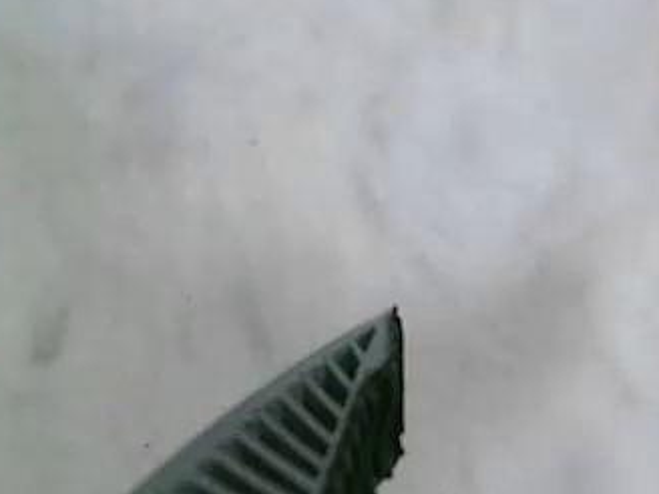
**Question:** Point x=354, y=243 is how far from the camera?
**Answer:** 14.3 centimetres

**Question:** From the camera's point of view, is point x=364, y=153 more than 30 centimetres away? Return a boolean.
**Answer:** false

**Question:** Please report the distance between the lens and point x=117, y=187.
**Answer:** 15.6 centimetres

**Question:** What is the depth value of point x=310, y=344?
**Answer:** 14.5 centimetres

**Question:** Looking at this photo, what's the depth of point x=404, y=468?
**Answer:** 14.1 centimetres

**Question:** Give me the direct distance from point x=404, y=468 to point x=354, y=243.
**Answer:** 3.5 centimetres

**Question:** What's the range from the camera to point x=179, y=19?
**Answer:** 15.2 centimetres

